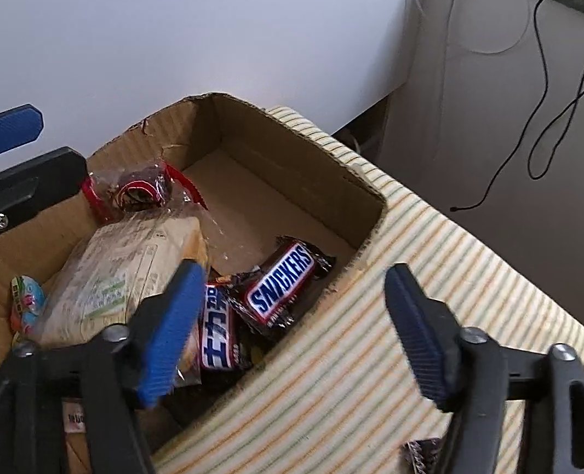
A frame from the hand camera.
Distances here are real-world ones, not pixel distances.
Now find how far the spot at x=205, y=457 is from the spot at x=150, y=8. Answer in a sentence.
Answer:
The distance is about 27.8 cm.
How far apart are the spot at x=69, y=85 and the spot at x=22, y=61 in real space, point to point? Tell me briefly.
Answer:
Approximately 4.0 cm.
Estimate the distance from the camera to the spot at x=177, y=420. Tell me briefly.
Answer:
Approximately 16.4 cm.
